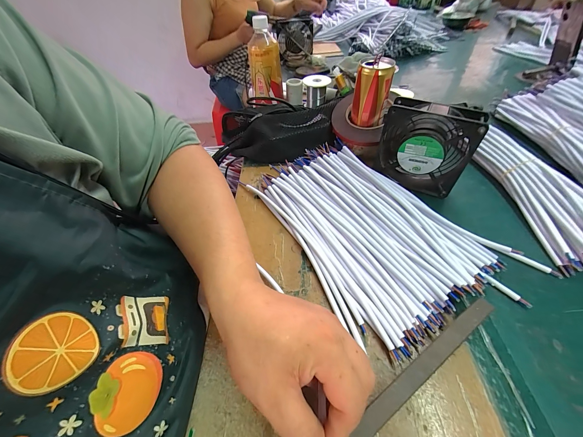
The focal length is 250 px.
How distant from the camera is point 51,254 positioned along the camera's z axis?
147mm

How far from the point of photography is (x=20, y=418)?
0.136 m

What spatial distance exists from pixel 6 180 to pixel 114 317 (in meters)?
0.112

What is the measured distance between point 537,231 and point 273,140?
0.405 m

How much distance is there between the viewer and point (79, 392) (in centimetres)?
16.2

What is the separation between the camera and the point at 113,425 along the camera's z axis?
16.8cm

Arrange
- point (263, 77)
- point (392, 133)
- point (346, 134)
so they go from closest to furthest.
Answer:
1. point (392, 133)
2. point (346, 134)
3. point (263, 77)

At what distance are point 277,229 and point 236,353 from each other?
0.200 m

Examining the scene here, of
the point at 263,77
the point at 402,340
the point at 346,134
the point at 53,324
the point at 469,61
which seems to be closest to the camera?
the point at 53,324

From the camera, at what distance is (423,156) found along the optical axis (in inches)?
13.97

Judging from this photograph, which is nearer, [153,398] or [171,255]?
[153,398]

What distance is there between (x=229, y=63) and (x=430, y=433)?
4.474ft

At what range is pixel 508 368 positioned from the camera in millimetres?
228

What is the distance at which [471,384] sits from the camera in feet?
0.717

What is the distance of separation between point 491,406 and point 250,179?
402 mm

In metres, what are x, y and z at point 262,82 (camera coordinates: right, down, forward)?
(-0.064, -0.303, 0.545)

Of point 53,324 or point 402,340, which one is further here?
point 402,340

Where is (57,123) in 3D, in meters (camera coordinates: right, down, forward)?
(-0.172, -0.070, 0.181)

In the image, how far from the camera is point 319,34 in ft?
3.312

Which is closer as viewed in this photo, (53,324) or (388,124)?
(53,324)

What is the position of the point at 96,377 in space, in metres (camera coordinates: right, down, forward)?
(-0.134, 0.109, 0.170)

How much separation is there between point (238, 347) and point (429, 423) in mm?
174

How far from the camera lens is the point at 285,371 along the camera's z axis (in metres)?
0.157
